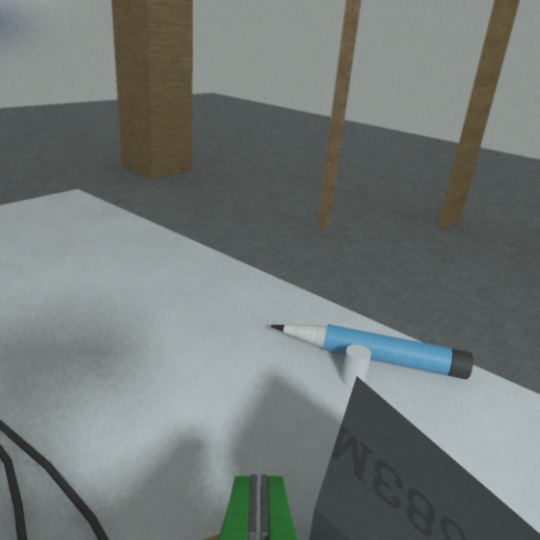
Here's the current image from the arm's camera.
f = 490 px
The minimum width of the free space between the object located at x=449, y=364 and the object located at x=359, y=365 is 1.3 cm.
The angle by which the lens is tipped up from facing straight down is 63 degrees.
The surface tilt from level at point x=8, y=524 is 0 degrees.
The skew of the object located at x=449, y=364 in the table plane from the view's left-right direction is 14 degrees.
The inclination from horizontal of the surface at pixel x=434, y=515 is 32 degrees.
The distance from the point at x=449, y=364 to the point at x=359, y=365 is 6.6 cm.
